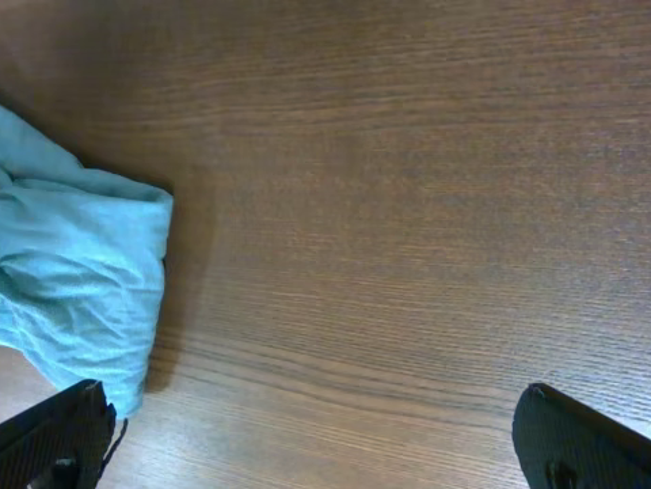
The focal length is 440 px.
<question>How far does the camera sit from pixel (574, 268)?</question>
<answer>The camera is 22.6 centimetres from pixel (574, 268).</answer>
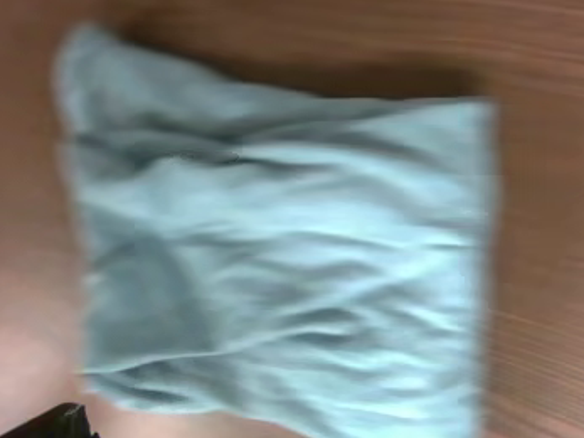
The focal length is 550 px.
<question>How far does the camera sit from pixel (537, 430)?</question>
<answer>The camera is 24.0 centimetres from pixel (537, 430).</answer>
